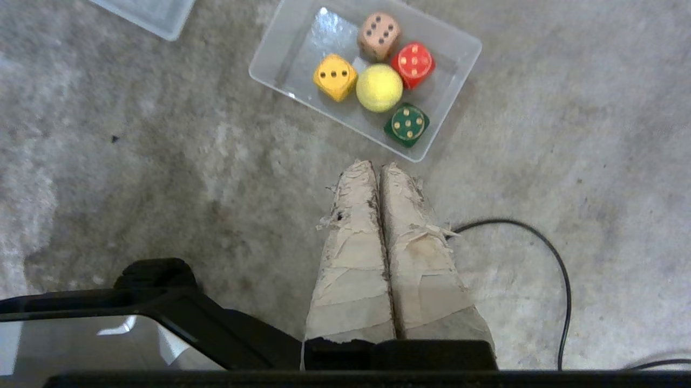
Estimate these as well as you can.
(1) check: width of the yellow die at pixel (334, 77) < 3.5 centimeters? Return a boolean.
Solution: false
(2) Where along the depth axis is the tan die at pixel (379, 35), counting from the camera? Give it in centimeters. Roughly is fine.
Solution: 47
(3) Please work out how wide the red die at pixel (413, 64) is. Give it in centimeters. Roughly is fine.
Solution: 5
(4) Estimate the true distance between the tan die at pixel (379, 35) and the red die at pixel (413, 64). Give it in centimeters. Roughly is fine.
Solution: 6
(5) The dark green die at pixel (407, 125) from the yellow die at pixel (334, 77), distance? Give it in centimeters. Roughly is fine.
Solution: 12
